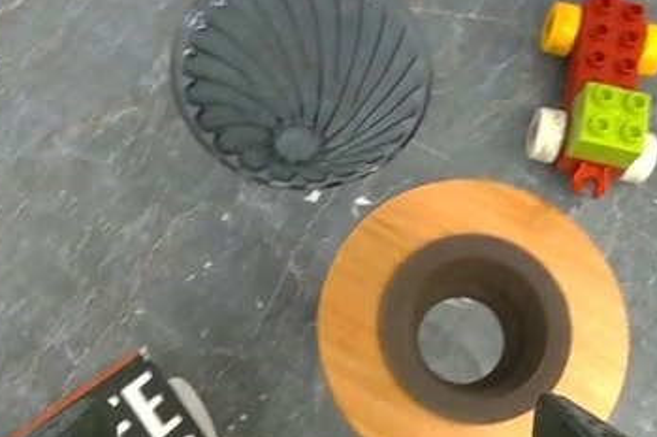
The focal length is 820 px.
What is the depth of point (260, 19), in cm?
36.4
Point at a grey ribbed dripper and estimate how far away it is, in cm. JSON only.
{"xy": [304, 80], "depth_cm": 39.7}
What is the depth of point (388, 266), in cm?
26.0
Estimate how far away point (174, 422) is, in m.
0.329
